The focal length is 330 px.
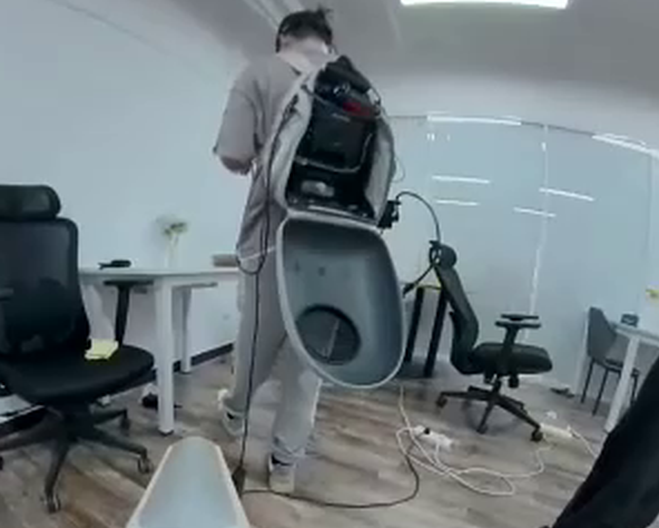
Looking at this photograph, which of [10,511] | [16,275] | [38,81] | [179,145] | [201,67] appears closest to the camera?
[10,511]

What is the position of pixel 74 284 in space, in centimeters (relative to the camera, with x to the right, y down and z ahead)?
(-102.8, 2.0, 114.5)

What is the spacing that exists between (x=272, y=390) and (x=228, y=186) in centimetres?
157.3

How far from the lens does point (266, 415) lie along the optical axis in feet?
5.308

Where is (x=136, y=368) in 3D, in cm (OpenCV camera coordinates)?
(-62.5, 32.5, 95.1)

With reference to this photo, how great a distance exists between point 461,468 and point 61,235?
2030 mm

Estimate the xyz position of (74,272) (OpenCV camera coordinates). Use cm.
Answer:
(-103.5, -2.8, 116.2)

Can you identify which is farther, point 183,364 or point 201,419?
point 183,364

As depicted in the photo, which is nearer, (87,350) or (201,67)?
(87,350)

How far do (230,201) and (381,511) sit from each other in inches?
90.17

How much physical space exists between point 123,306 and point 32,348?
1.346 ft

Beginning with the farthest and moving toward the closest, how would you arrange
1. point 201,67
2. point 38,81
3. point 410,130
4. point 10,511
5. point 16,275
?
1. point 410,130
2. point 201,67
3. point 38,81
4. point 16,275
5. point 10,511

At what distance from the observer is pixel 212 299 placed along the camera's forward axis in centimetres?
247.0

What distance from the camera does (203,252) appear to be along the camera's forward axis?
2.292 meters

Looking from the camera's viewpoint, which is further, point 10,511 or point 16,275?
point 16,275

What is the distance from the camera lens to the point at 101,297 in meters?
1.421

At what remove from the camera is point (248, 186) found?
2860 mm

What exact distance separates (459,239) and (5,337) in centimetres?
353.7

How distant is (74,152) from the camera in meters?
1.328

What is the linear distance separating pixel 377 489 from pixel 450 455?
53.2 centimetres

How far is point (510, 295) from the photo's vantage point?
3.259m

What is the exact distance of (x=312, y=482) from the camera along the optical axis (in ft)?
3.617

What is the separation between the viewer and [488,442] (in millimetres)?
1691
